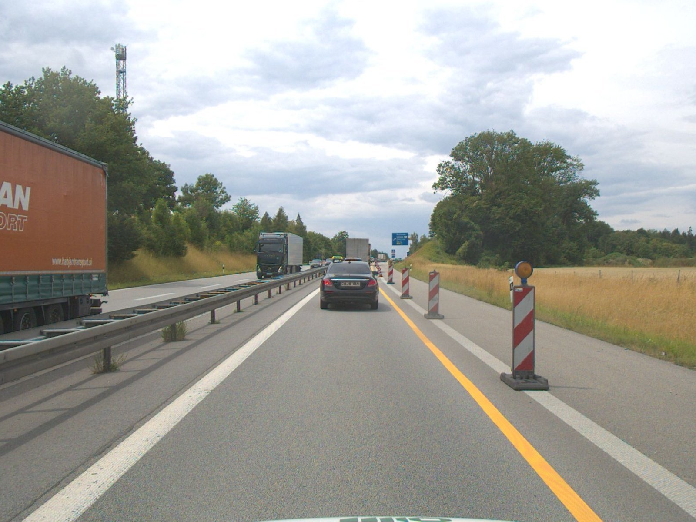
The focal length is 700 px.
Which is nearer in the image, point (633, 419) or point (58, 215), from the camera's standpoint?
point (633, 419)

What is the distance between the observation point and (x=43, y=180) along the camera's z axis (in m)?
14.2

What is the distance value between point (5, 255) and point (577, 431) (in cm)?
1058

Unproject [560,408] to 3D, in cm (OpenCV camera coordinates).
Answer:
(224, 148, 738)

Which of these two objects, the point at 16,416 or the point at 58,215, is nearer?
the point at 16,416

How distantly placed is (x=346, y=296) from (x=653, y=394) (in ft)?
42.0

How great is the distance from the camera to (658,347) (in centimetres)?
1220

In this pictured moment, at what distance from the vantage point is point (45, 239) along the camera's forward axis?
1437 cm

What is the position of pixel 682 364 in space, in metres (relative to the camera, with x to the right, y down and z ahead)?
(4.97, 1.47, 10.37)

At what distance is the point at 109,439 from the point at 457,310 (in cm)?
1588

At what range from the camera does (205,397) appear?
7827 mm

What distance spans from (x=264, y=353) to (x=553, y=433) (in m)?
6.17

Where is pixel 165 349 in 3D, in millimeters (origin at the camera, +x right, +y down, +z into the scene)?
(-3357, 1551, 12971)

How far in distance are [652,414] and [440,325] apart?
963 cm

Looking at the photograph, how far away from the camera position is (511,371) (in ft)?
30.9

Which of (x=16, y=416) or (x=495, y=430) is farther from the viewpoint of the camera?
(x=16, y=416)

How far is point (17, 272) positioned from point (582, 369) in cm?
1008

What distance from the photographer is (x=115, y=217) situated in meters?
18.3

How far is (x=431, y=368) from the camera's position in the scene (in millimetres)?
9971

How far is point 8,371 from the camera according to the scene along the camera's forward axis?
21.7 feet

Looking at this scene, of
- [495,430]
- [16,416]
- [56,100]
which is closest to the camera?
[495,430]

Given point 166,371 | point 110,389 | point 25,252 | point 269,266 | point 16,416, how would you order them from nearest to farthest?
1. point 16,416
2. point 110,389
3. point 166,371
4. point 25,252
5. point 269,266

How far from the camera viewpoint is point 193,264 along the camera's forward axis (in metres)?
75.3
